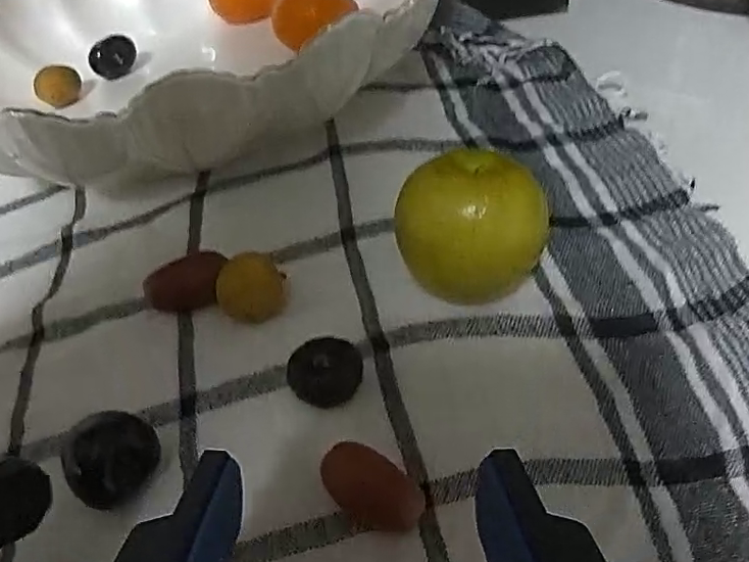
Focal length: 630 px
Suppose a caption reads 'the dark fruit near 113,452 appears on the right side of the small yellow fruit near 249,290'. Is the caption in error?
yes

If the image were wrongly displayed as its mirror image, which way would one look from the small yellow fruit near 249,290 to find the dark fruit near 113,452, right or left?
right

